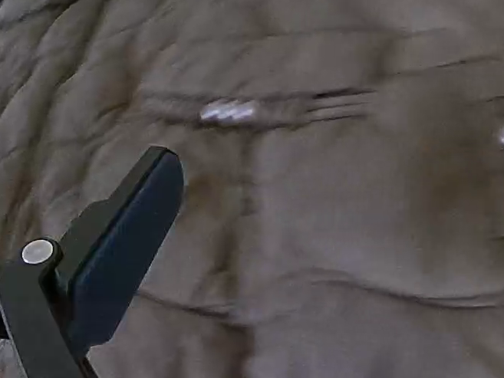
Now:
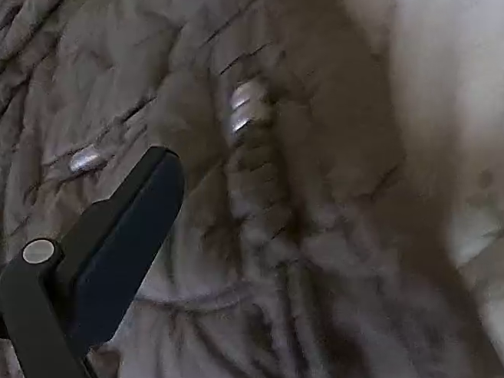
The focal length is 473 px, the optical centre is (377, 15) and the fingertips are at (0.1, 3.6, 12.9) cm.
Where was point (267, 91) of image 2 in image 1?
out of view
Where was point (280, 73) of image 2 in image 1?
out of view
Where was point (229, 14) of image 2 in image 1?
[481, 50]
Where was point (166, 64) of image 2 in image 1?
[382, 64]
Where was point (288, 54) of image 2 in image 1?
out of view
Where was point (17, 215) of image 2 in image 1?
[78, 127]
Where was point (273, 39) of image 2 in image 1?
out of view
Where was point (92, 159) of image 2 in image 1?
[242, 116]
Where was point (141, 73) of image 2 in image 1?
[352, 59]
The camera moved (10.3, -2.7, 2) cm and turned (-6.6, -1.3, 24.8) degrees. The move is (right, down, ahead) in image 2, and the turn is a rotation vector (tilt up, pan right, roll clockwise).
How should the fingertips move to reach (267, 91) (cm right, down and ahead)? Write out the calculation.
Match in image 1: out of view, so can't triangulate
Depth ≈ 13.7 cm
Right of the camera ≈ -3.3 cm
Down from the camera ≈ 2.3 cm
Offset = (right, down, depth) - fingertips = (-3.3, 2.3, 13.7) - (0.1, 3.6, 12.9) = (-3.4, -1.3, 0.8) cm
Between the fingers? maybe
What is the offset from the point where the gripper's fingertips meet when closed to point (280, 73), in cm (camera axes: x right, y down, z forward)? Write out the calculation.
Match in image 1: out of view, so can't triangulate
Depth ≈ 14.1 cm
Right of the camera = (x - centre x) * depth / focal length = (280 - 377) * 14.1 / 473 = -2.9 cm
Down from the camera = (y - centre y) * depth / focal length = (73 - 15) * 14.1 / 473 = 1.7 cm
Offset = (right, down, depth) - fingertips = (-2.9, 1.7, 14.1) - (0.1, 3.6, 12.9) = (-3.0, -1.9, 1.2) cm
Between the fingers? no
